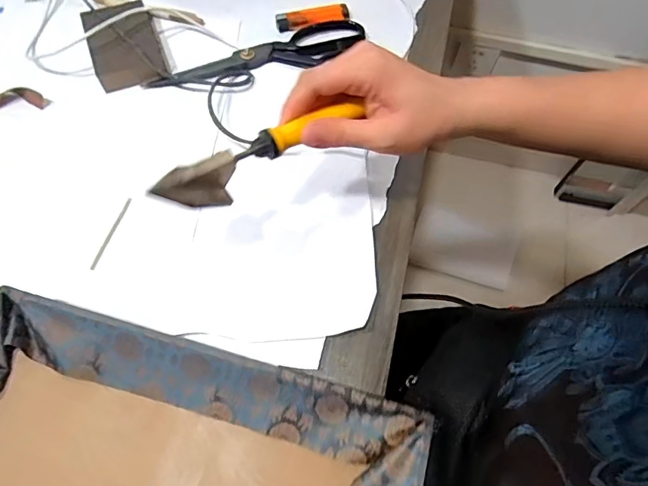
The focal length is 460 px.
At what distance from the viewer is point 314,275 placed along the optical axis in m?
0.414

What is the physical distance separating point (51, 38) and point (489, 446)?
57.5 cm

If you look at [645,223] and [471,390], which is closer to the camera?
[471,390]

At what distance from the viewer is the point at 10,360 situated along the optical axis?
352mm

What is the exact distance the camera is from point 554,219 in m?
1.207

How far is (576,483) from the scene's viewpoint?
7.89 inches

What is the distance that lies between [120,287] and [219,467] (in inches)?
6.86

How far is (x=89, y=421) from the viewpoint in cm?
34.8

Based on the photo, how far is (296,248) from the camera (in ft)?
1.382

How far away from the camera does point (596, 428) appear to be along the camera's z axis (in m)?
0.200

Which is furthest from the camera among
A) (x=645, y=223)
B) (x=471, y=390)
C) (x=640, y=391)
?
(x=645, y=223)

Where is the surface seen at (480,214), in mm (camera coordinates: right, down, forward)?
(393, -71, 1163)

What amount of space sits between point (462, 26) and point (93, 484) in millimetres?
1006

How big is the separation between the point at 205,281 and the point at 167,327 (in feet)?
0.163

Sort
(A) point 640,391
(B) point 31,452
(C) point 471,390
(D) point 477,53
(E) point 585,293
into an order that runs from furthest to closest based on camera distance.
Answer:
(D) point 477,53, (C) point 471,390, (B) point 31,452, (E) point 585,293, (A) point 640,391

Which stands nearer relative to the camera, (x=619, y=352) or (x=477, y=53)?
(x=619, y=352)

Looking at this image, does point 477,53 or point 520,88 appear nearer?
point 520,88

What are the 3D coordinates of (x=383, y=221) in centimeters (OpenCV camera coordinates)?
(5.6, -2.0, 43.5)

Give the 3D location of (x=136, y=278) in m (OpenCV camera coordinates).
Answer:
(-0.166, 0.031, 0.409)

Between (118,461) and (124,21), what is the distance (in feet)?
1.415

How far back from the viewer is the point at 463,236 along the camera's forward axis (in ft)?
3.839

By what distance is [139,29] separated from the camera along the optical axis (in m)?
0.495

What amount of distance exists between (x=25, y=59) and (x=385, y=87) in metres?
0.422
